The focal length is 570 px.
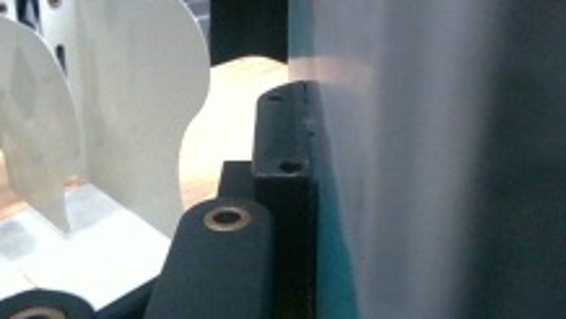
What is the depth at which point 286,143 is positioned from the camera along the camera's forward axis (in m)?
0.102

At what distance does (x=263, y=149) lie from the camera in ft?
0.328

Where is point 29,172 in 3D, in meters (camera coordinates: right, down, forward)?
(-0.163, 0.008, 0.363)

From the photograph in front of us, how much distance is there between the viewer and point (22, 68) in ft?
1.052

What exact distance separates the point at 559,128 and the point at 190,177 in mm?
434

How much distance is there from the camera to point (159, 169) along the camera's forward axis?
1.223 ft

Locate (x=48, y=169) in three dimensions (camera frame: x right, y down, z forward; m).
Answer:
(-0.143, 0.006, 0.344)

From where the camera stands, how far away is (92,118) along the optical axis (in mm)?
408

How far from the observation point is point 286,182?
0.091 metres

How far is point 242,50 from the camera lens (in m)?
1.543

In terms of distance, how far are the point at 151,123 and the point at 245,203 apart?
0.288 meters

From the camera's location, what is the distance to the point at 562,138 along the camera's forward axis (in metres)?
0.041

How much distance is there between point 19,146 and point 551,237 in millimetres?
368

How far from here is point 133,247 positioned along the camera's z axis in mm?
383

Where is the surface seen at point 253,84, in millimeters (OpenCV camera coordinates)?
(-34, -87, 643)

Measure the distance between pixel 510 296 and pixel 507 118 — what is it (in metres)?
0.015
